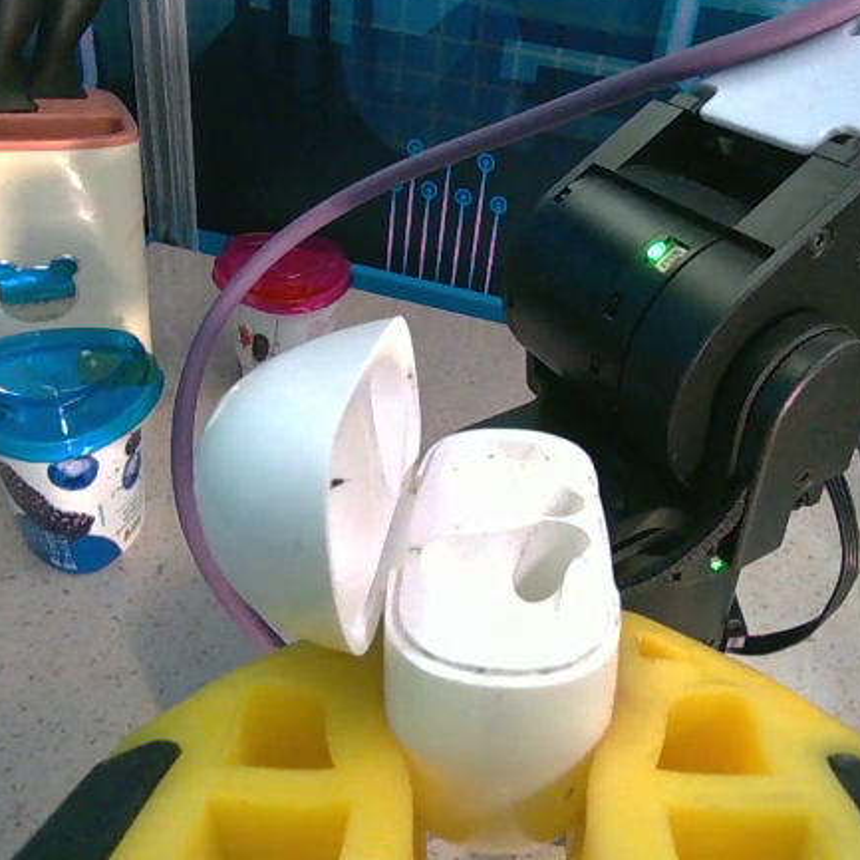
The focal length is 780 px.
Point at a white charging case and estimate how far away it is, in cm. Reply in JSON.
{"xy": [501, 612], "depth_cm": 6.3}
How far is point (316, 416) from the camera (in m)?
0.067
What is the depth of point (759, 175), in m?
0.172
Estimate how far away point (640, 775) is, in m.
0.059
